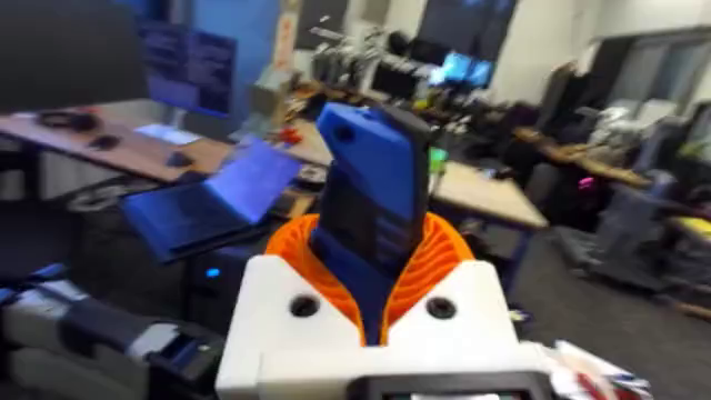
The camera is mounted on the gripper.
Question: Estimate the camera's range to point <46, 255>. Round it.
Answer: Around 1.5 metres.

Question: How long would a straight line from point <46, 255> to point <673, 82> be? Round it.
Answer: roughly 5.6 metres

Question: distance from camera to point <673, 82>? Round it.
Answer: 4.4 metres.

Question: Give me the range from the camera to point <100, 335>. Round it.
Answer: It's 0.4 metres away.

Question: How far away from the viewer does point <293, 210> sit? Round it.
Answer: The depth is 1.6 metres.

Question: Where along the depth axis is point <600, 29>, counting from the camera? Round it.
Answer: Maybe 5.7 metres.

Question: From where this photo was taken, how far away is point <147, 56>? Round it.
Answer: Maybe 1.8 metres.

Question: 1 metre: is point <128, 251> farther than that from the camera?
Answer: yep

